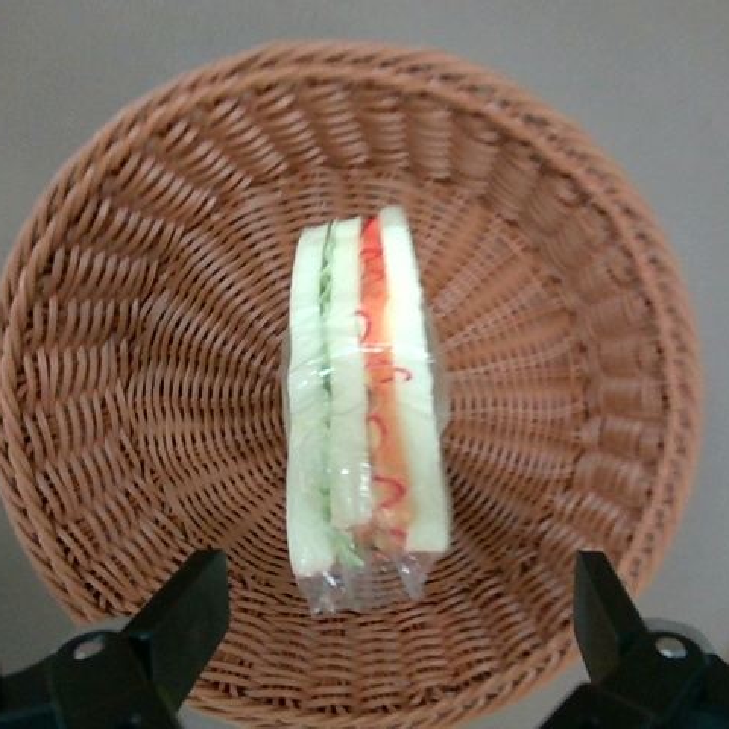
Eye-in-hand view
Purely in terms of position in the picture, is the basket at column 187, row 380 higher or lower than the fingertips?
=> higher
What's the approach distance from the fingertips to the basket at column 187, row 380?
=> about 121 millimeters
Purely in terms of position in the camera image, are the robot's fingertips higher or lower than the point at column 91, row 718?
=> higher
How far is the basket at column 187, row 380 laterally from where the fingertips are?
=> 111 millimeters left
